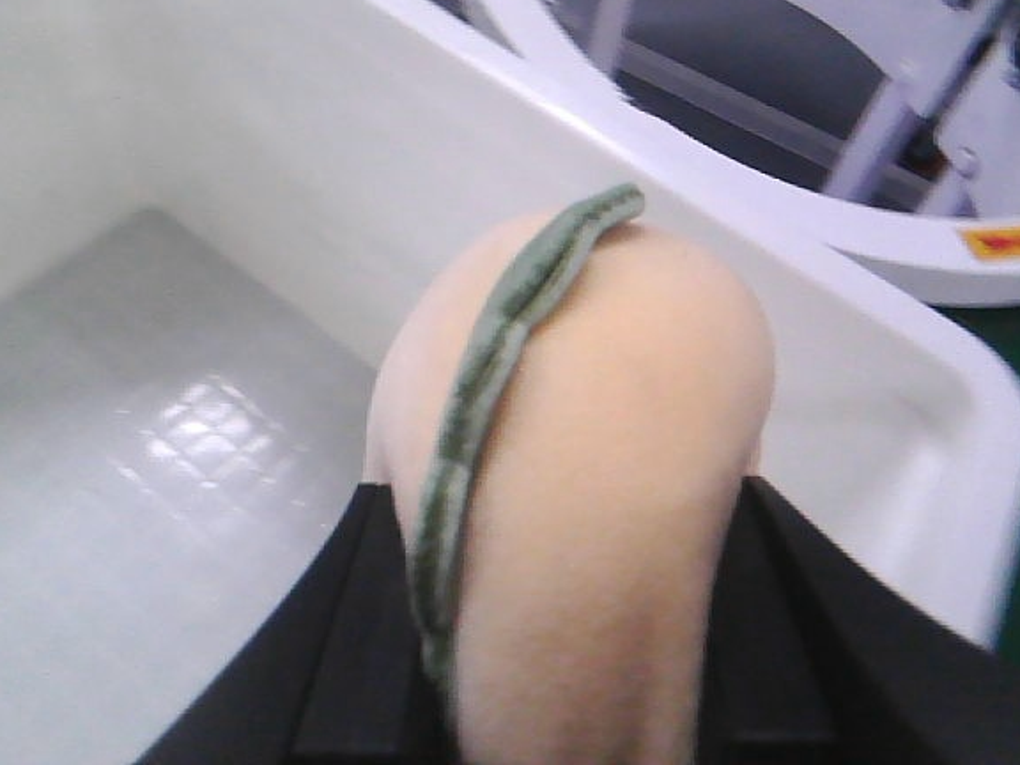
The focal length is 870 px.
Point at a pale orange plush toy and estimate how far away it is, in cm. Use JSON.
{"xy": [585, 473], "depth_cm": 8.9}
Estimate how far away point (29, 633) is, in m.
0.318
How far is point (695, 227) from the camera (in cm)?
24.2
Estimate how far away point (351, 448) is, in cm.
38.0
